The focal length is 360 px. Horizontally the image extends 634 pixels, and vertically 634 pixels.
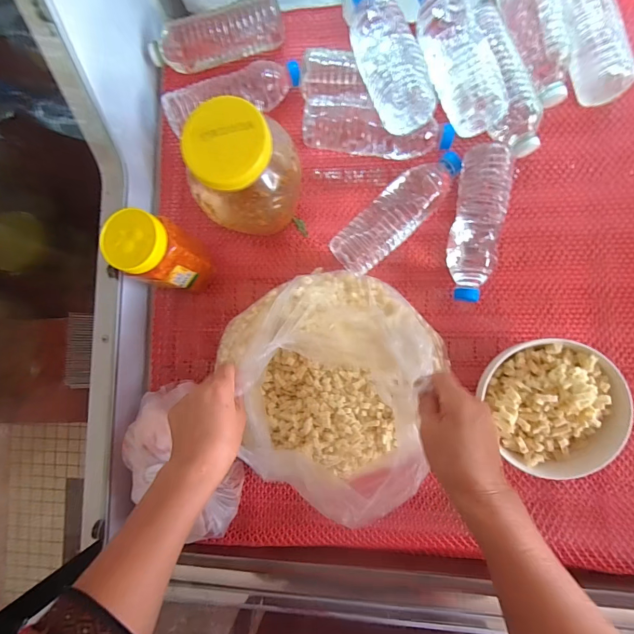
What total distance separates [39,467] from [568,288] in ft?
4.77

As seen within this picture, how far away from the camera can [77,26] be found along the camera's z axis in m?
0.43

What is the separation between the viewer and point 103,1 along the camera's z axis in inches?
18.89

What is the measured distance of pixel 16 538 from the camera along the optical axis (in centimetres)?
106.2

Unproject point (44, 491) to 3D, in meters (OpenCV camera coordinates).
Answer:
(-0.854, 0.548, 1.091)

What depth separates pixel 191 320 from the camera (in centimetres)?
55.8

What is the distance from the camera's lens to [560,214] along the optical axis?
0.51 meters

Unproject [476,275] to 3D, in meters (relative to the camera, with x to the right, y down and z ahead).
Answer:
(0.211, -0.053, 0.479)

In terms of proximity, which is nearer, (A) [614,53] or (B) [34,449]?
(A) [614,53]

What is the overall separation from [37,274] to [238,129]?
2.379 ft

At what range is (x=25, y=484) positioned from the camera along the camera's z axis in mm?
1087

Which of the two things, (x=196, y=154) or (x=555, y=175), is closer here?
(x=196, y=154)

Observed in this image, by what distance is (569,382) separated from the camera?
0.41 m

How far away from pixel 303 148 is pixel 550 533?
0.63 meters

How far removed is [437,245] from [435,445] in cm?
29.8

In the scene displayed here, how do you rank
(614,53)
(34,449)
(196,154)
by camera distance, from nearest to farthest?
(196,154)
(614,53)
(34,449)

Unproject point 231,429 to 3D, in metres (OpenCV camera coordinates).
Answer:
(-0.084, 0.111, 0.346)

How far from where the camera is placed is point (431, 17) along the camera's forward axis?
0.47 metres

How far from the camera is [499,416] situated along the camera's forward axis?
16.84 inches

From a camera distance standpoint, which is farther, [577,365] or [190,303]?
[190,303]

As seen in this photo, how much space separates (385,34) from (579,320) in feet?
1.47

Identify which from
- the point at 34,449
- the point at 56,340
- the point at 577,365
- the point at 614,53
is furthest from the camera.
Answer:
the point at 34,449

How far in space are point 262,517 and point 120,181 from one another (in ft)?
1.72
